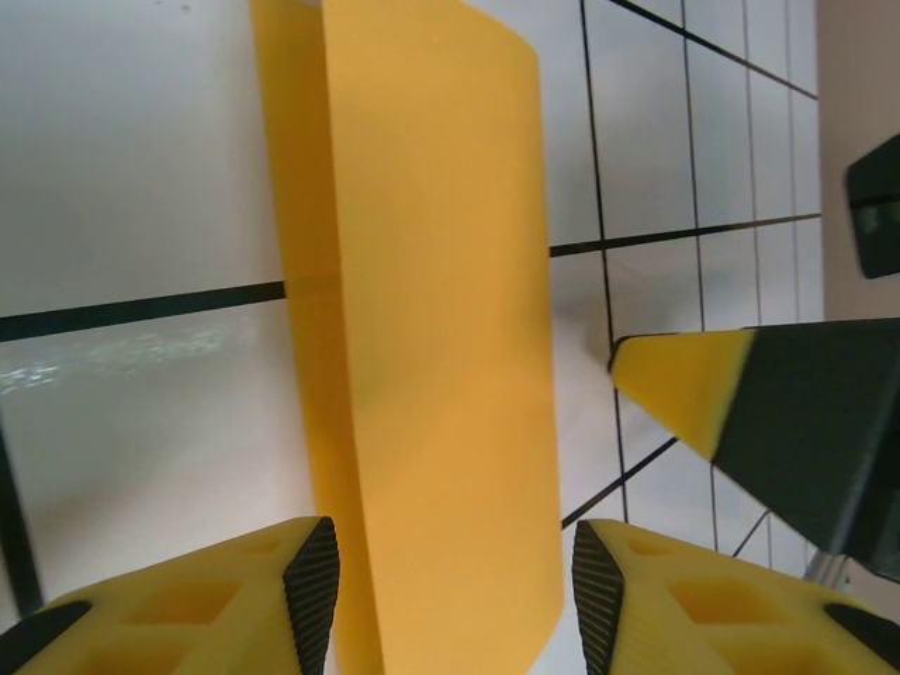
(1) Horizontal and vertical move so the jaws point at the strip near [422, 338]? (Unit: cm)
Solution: left by 0.8 cm and up by 1.0 cm
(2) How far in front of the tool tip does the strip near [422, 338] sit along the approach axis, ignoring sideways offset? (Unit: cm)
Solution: 5.7 cm
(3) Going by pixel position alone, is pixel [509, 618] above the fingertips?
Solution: no
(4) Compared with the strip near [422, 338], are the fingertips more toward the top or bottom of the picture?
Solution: bottom
